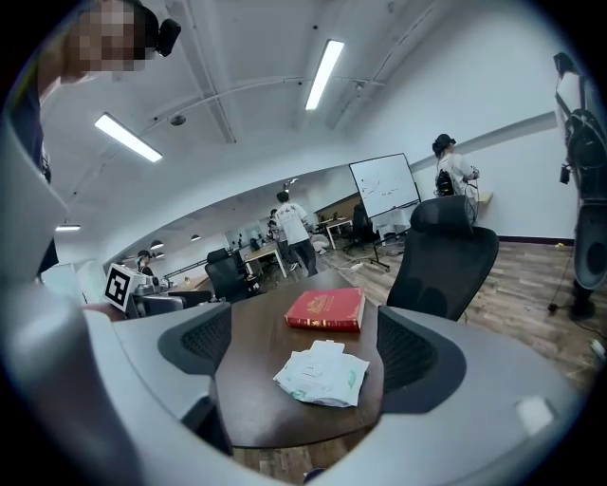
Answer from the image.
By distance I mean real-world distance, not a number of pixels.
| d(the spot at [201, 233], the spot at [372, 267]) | 4.92m |
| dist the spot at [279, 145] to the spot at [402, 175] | 2.76m |
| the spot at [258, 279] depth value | 2.69m |
